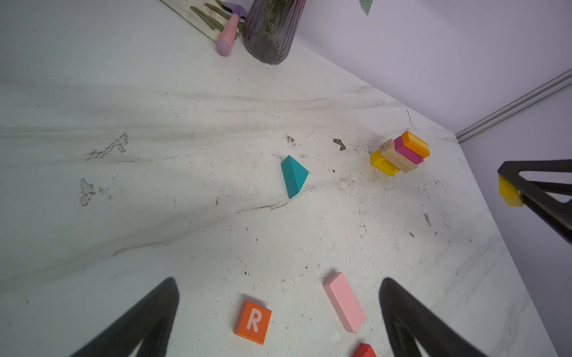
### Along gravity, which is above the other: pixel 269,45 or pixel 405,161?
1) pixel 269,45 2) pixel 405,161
2) pixel 405,161

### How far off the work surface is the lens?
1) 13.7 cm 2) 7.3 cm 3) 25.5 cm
3) 25.5 cm

